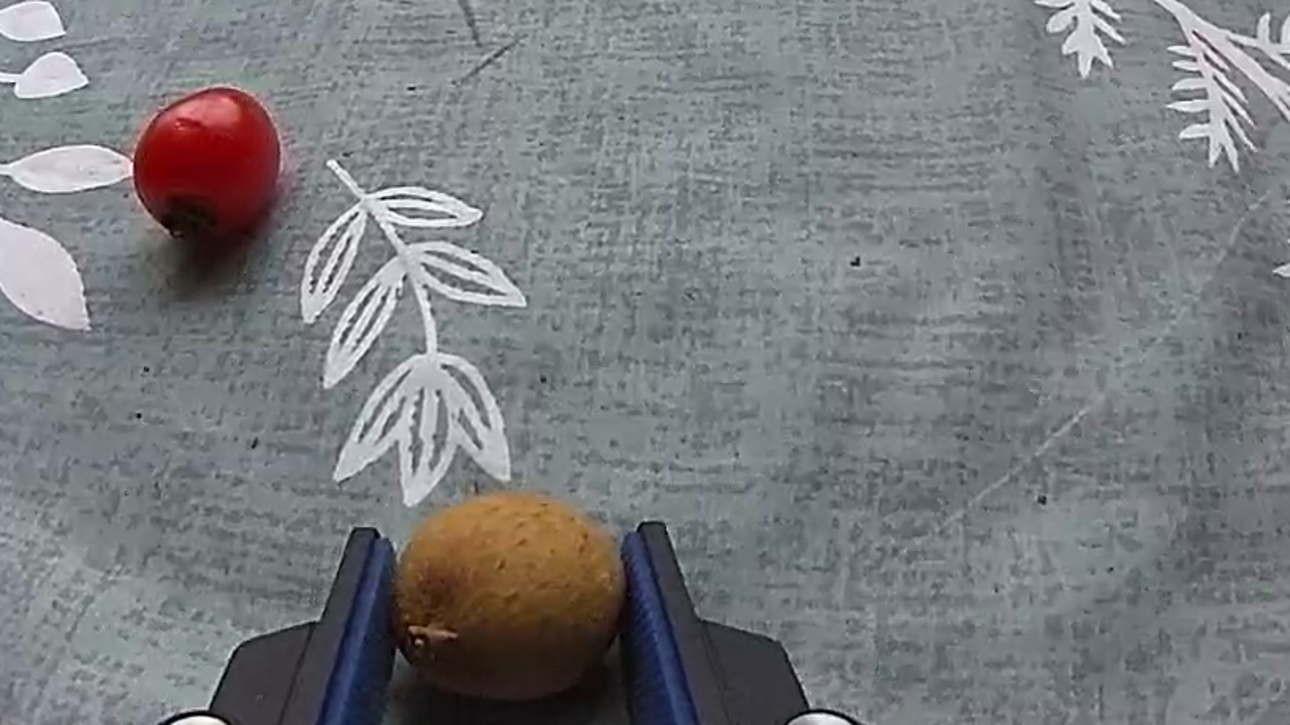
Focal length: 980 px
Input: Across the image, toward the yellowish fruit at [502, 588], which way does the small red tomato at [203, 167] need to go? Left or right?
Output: right
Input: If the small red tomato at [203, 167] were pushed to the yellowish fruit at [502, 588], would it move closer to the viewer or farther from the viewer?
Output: closer
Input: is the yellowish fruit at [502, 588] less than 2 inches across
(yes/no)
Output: yes
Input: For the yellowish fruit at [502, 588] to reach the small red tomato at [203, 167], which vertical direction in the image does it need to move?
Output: up
